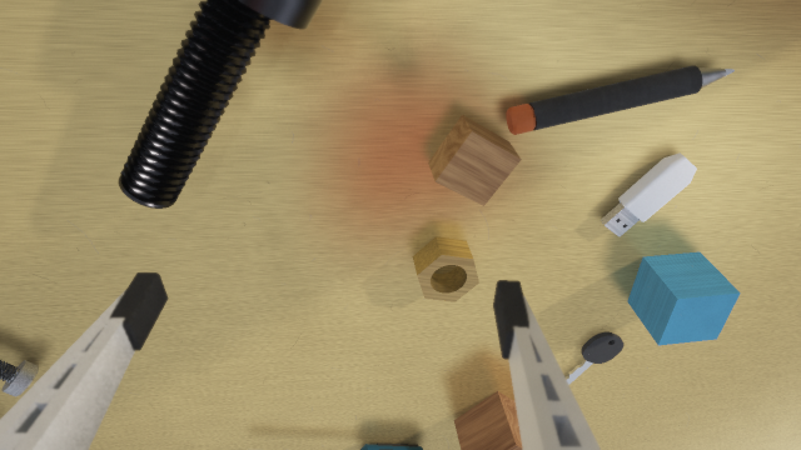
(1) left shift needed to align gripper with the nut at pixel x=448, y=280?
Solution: no
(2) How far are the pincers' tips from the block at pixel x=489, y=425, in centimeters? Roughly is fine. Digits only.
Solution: 20
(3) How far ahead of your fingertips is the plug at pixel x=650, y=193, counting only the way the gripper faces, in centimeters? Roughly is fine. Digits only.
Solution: 9
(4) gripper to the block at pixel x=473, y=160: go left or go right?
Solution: right
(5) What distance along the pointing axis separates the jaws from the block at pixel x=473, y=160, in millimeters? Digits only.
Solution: 72
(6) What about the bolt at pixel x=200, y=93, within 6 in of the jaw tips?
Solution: yes
